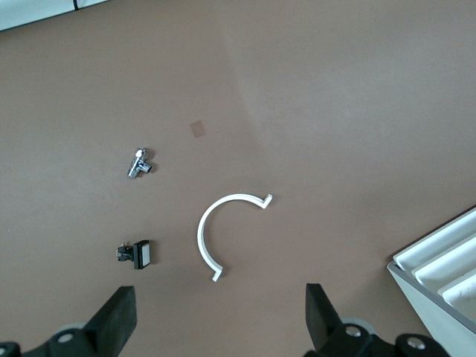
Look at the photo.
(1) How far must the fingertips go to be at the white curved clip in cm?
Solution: Something like 38.3 cm.
